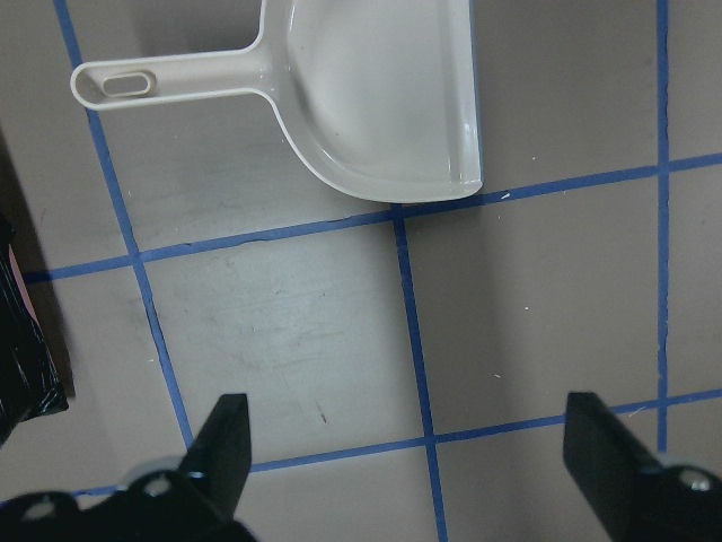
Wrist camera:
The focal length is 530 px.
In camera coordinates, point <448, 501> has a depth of 0.564 m.
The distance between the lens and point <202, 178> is 0.458 m.
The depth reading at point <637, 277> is 0.497 m.
